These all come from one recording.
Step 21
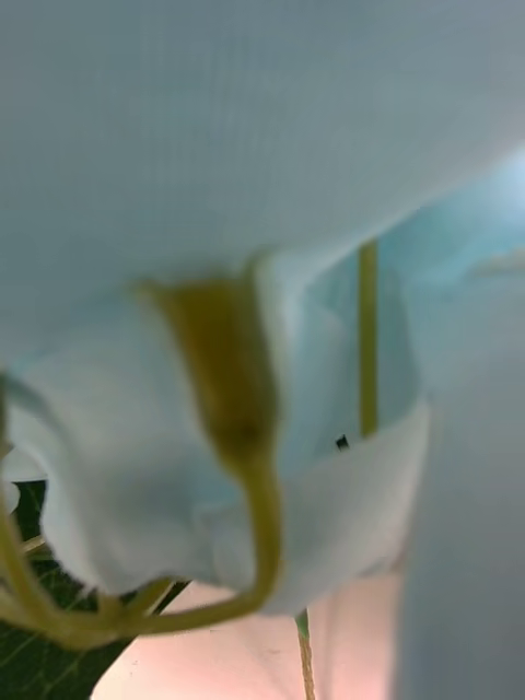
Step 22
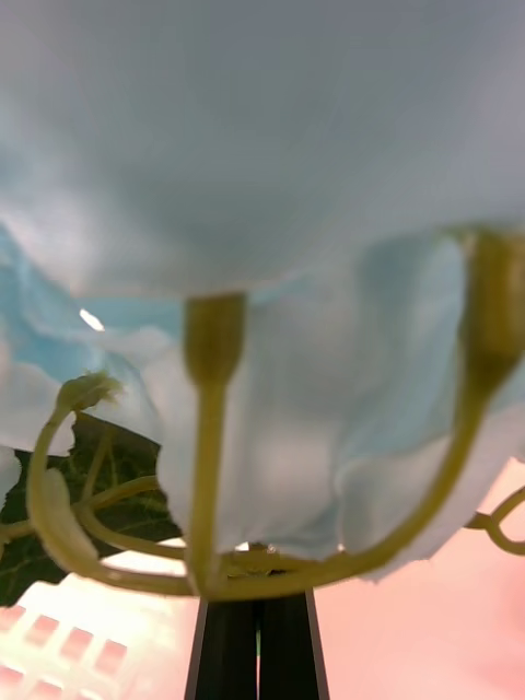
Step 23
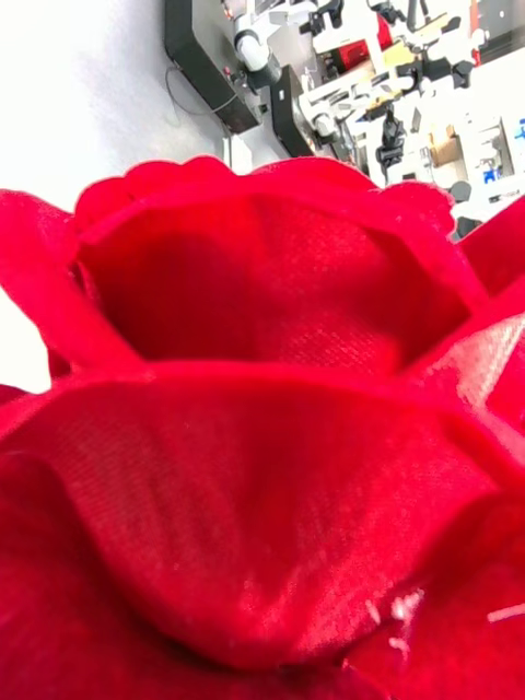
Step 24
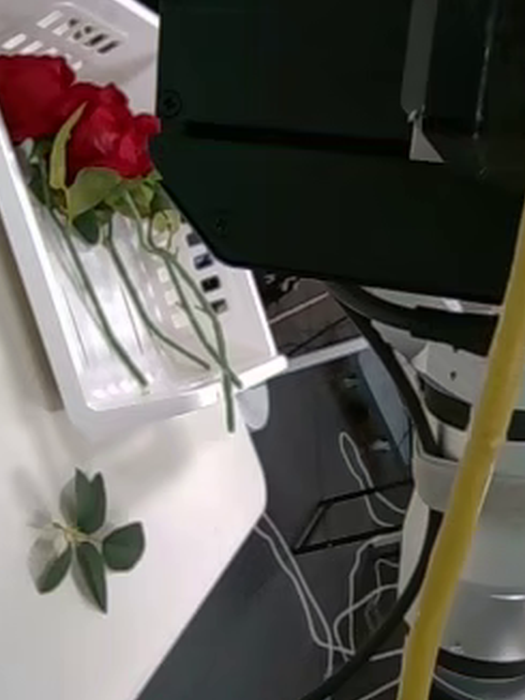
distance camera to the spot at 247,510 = 965 millimetres
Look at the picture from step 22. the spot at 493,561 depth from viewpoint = 290 millimetres
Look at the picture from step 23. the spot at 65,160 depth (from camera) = 1483 millimetres
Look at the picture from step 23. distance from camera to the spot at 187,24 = 2063 millimetres
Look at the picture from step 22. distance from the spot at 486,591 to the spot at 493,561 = 22 millimetres
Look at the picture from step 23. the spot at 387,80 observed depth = 3434 millimetres
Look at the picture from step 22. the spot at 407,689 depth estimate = 306 millimetres
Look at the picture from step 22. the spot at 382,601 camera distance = 300 millimetres
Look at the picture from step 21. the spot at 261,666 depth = 152 millimetres
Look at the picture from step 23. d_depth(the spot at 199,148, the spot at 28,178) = 915 millimetres
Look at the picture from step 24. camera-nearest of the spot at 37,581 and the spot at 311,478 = the spot at 37,581
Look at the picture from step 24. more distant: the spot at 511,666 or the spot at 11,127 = the spot at 11,127
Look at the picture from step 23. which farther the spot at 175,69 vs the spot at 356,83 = the spot at 356,83
